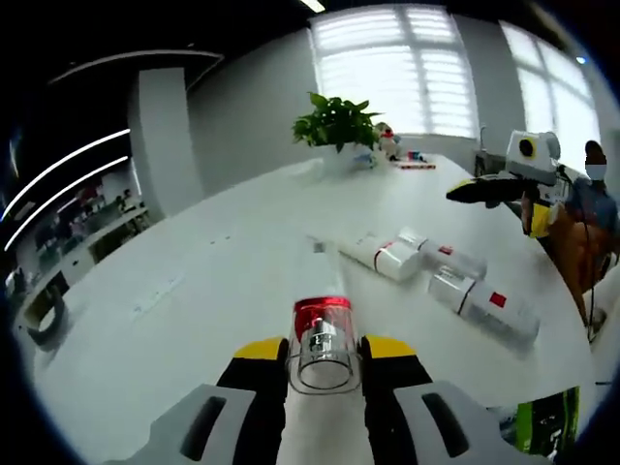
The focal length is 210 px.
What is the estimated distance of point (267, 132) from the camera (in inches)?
89.19

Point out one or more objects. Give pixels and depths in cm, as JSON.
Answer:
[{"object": "potted plant", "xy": [337, 121], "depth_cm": 70.6}, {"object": "white table", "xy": [194, 320], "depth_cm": 17.8}, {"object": "white bottle", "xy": [321, 315], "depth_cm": 10.4}]

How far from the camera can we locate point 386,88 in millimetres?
1619

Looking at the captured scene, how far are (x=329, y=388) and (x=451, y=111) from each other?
2.392m

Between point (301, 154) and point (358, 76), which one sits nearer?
point (358, 76)

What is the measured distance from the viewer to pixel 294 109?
2.015 meters

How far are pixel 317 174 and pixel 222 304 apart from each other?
73.0 centimetres

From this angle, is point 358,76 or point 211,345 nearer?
point 211,345

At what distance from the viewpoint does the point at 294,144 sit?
2.240 m

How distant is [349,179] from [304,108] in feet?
6.155

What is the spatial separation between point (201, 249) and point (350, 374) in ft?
1.136

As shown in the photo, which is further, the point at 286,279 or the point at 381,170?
the point at 381,170

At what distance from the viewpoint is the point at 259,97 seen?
6.728 feet

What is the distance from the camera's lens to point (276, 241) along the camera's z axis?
320 mm

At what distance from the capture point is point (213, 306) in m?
0.197

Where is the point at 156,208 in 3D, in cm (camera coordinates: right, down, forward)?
(-196.9, -42.9, 186.2)

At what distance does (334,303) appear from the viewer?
112 mm

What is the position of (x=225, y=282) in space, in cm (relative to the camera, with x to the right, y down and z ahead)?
(-12.0, 4.8, 23.6)
